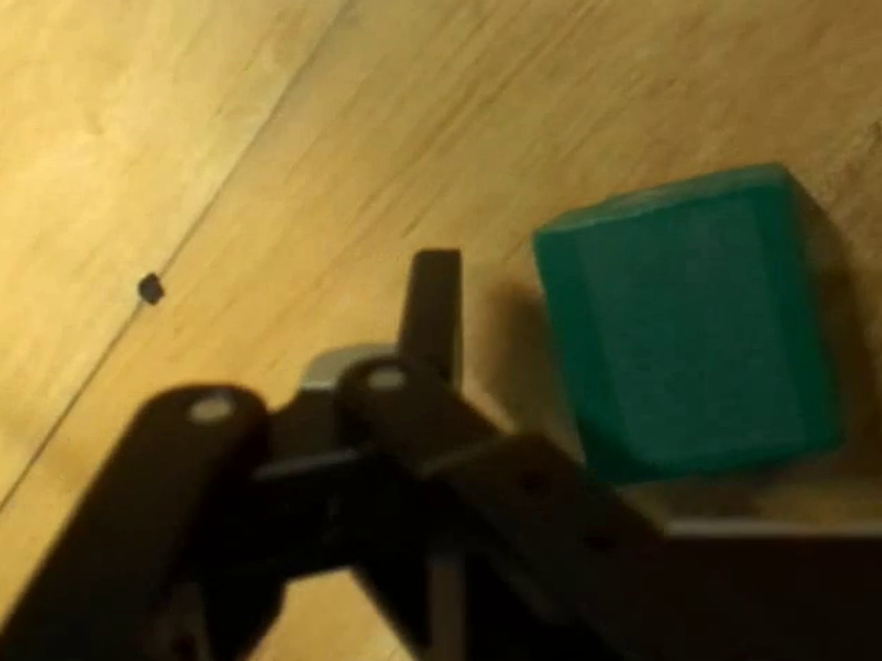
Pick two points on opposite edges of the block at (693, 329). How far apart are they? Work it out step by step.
Physical size: about 4.3 cm
Edge pixels: (552, 356), (820, 305)
Size in pixels = sqrt((820 - 552)^2 + (356 - 305)^2) = 273 px
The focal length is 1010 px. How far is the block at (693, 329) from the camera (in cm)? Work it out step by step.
Distance from the camera = focal length * physical size / size in pixels = 1010 * 4.3 / 273 = 15.9 cm
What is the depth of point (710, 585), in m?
0.078
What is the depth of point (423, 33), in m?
0.190
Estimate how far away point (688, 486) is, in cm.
18.8
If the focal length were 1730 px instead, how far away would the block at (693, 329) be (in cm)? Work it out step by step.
Distance from the camera = focal length * physical size / size in pixels = 1730 * 4.3 / 273 = 27.2 cm
